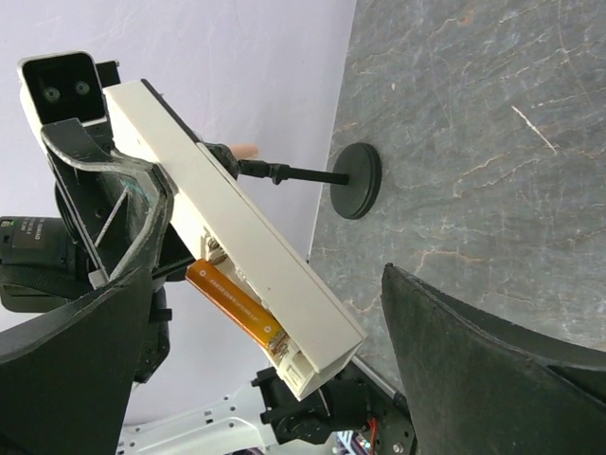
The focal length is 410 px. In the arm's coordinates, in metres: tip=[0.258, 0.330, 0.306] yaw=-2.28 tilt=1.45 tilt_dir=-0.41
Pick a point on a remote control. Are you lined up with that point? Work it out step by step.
Remote control: pixel (248, 228)
Going straight down, the gripper lands at: (265, 275)
Offset right in the picture ~ 0.011 m, after correcting for the viewing angle (in raw pixels, the point is left of the landing spot)
Offset up in the picture ~ 0.013 m
Picture right, in the arm's axes = (cos(yaw), sin(yaw)) = (cos(-2.28), sin(-2.28)) = (-0.651, -0.759)
Picture up, in the arm's axes = (-sin(yaw), cos(yaw)) = (0.759, -0.651)
Move = offset right * picture right + offset up * picture up = 0.011 * (-0.651, -0.759) + 0.013 * (0.759, -0.651) = (0.003, -0.017) m
Goal = tip + move = (0.258, 0.330) + (0.003, -0.017) = (0.261, 0.313) m
Length of the move = sqrt(0.003**2 + (-0.017)**2) = 0.017 m
Lined up (within 0.02 m)? 0.017 < 0.02, so yes
